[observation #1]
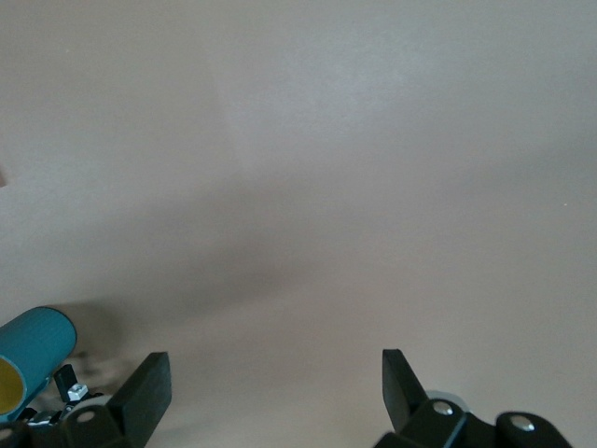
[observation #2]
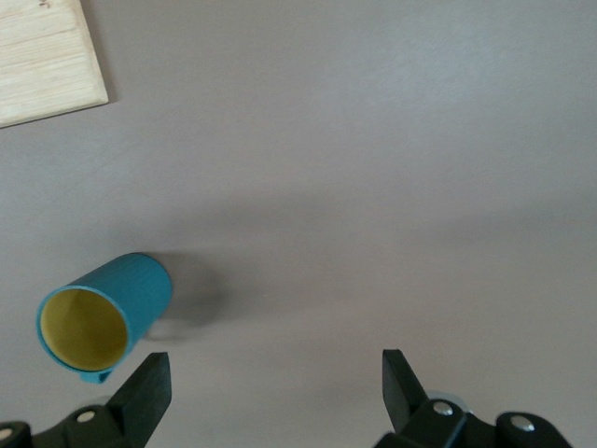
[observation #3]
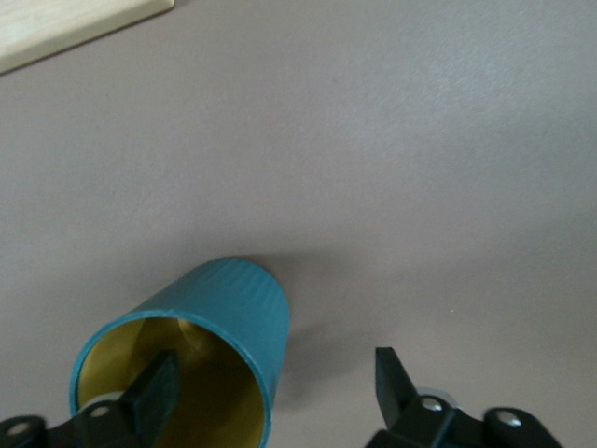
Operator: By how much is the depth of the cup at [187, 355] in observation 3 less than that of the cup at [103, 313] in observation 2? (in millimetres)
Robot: 145 mm
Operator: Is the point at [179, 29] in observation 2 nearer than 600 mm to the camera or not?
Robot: yes
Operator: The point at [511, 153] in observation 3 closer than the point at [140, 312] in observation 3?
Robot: no
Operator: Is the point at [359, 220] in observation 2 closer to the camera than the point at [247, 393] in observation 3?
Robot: no
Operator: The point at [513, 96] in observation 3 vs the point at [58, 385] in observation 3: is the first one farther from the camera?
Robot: no
